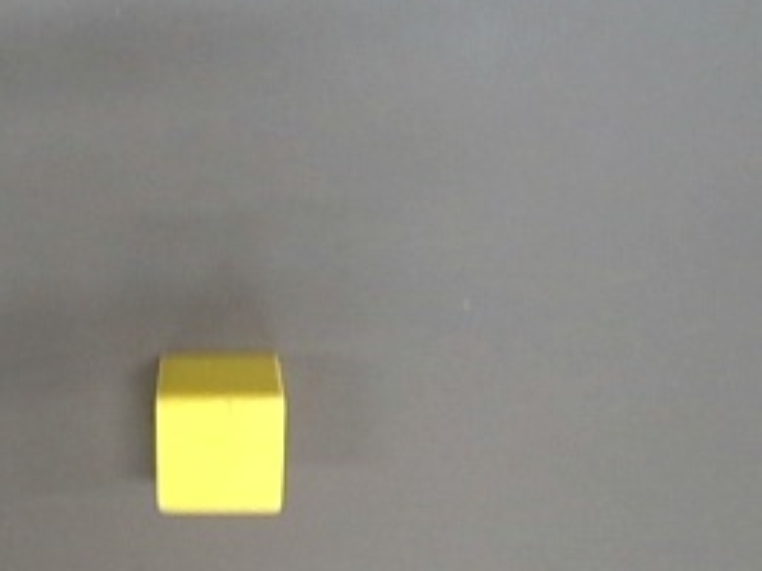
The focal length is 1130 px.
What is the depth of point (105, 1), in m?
0.423
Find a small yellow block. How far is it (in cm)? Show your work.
Position in the image: (218, 401)
Endpoints: (221, 355), (221, 514)
Size in pixels = 514 − 355 = 159 px
Actual size ≈ 6.5 cm
Distance = focal length × actual size ÷ size in pixels = 1130 × 6.5 ÷ 159 = 46.2 cm
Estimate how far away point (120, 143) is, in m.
0.440
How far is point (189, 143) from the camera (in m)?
0.441
